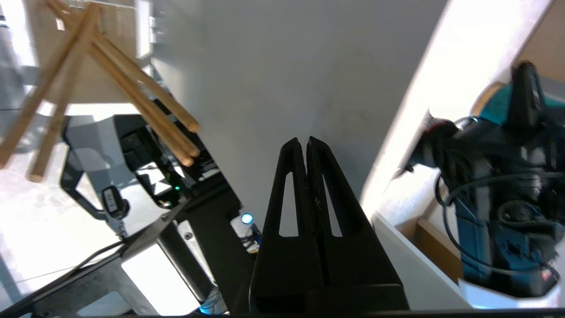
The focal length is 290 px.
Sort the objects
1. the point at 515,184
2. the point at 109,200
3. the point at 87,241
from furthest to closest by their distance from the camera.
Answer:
the point at 87,241, the point at 109,200, the point at 515,184

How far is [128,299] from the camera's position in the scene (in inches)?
15.47

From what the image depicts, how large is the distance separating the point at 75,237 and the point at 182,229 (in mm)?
788

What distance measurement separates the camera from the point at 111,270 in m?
0.38

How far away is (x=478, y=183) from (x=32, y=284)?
4.288 ft

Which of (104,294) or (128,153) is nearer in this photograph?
(104,294)

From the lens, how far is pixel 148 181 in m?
0.68

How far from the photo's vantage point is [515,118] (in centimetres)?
31.8

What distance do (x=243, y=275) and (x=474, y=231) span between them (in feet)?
1.10

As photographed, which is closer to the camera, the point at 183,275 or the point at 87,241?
the point at 183,275

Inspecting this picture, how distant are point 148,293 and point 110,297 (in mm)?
50

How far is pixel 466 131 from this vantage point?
0.37m

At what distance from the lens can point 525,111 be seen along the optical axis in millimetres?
307

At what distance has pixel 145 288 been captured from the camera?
391mm

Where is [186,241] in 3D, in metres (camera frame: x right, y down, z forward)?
(-0.134, 0.112, 0.405)

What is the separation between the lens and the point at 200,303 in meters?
0.43

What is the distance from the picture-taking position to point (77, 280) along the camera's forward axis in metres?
0.37

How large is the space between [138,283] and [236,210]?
0.16 m

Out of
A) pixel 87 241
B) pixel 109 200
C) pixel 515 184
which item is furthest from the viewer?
pixel 87 241

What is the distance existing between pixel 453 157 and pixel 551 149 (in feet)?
0.33

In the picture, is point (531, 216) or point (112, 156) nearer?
point (531, 216)

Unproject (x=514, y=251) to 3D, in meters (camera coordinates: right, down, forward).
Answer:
(0.305, 0.118, 0.372)

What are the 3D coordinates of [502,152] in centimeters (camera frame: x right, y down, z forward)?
(25.0, -1.1, 32.3)
